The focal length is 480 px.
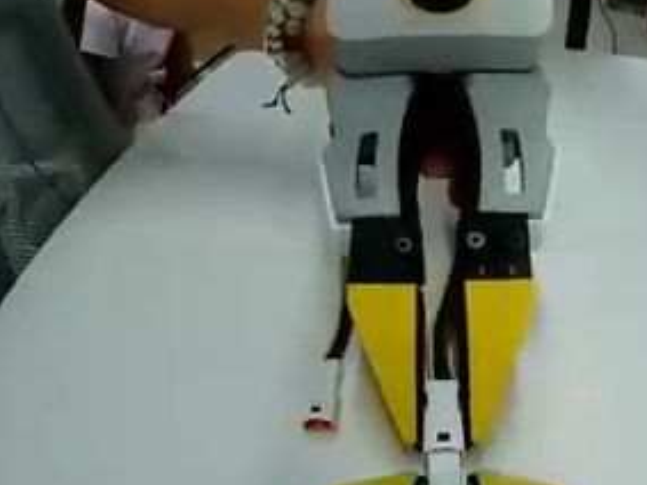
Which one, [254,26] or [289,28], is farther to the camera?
[254,26]

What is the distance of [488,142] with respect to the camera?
15.6 cm

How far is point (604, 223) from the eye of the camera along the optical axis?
21.7cm

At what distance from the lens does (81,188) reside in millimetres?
323

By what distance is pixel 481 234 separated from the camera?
0.483 ft

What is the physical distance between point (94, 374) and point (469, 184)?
0.539 feet

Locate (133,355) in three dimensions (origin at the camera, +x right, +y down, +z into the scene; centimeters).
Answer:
(-7.9, 4.4, 18.4)

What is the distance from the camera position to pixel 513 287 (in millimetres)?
139

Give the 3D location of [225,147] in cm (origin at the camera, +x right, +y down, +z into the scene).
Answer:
(-7.2, -6.7, 34.0)

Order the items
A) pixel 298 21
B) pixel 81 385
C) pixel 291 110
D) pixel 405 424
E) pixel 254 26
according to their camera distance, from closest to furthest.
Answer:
pixel 405 424, pixel 81 385, pixel 298 21, pixel 254 26, pixel 291 110

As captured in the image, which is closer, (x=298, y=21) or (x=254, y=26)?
(x=298, y=21)

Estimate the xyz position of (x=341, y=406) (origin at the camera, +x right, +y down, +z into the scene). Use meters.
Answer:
(0.005, 0.054, 0.154)

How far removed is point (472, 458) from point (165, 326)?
0.435 feet

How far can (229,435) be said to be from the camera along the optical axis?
0.490ft

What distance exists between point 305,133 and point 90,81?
18.8cm

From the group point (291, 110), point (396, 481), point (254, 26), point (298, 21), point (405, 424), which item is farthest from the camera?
point (291, 110)

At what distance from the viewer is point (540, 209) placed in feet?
0.481

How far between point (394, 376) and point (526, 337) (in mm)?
62

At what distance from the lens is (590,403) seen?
136 mm

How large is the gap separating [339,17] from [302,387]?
0.123 metres

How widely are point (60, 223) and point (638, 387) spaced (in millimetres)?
341

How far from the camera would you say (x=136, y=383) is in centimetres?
17.2

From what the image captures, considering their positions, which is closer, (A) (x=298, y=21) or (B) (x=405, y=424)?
(B) (x=405, y=424)
